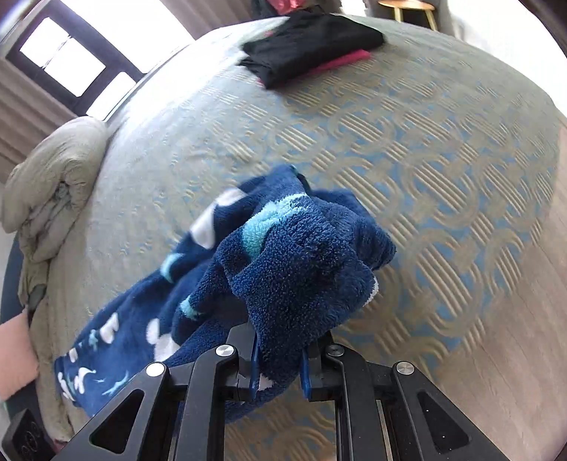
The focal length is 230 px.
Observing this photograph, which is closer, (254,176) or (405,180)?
(405,180)

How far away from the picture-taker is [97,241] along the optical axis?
18.37 inches

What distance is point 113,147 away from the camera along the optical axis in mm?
743

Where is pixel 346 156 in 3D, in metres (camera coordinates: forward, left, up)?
(0.250, -0.073, 0.086)

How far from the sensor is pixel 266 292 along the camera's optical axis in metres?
0.082

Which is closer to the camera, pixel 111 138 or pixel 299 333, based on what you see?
pixel 299 333

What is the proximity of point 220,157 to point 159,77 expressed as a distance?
1.109 m

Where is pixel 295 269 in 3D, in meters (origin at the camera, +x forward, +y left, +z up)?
(0.082, -0.004, -0.014)

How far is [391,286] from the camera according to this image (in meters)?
0.180

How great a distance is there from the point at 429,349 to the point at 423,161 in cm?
18.8

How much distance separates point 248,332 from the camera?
85mm

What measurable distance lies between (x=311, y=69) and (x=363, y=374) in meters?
0.417

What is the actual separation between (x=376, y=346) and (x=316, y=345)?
4.87 inches

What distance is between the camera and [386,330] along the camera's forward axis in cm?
16.7

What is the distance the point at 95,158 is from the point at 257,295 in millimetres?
1021

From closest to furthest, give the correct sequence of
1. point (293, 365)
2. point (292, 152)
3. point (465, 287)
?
1. point (293, 365)
2. point (465, 287)
3. point (292, 152)

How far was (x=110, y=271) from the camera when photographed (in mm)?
384

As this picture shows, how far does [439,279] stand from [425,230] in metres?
0.048

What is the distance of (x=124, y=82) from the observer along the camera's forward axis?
153.8cm

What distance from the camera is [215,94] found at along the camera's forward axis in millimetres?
464

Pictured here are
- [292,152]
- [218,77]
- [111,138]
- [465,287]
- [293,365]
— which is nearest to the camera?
[293,365]

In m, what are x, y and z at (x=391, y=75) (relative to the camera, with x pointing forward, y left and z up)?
(0.277, -0.173, 0.253)

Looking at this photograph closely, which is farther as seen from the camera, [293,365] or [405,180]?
[405,180]
